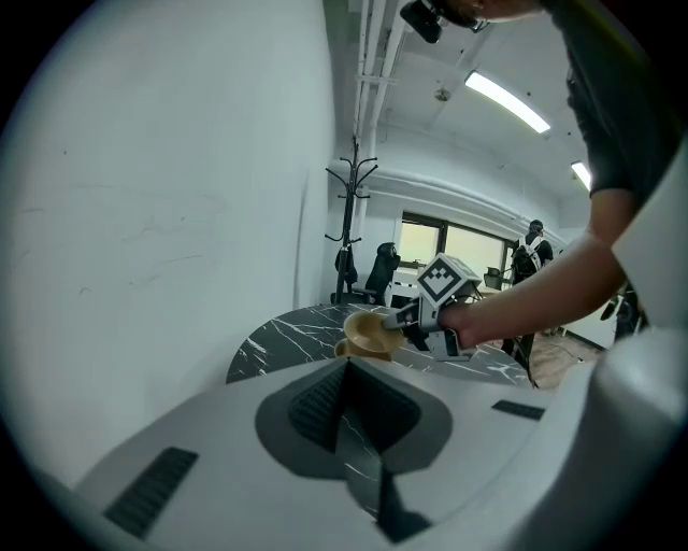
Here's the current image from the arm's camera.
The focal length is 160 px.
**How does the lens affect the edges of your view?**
The wide fisheye lens curves the scene and leaves the corners dark.

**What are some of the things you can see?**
A marbled table, yellowish cups or bowls, a coat rack, a person's arm, a patterned marker cube, windows and ceiling lights

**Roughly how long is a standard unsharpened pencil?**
A standard unsharpened pencil is about 19 centimetres long.

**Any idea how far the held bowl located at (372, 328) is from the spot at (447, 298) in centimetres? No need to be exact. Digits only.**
18

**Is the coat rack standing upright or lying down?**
Standing upright

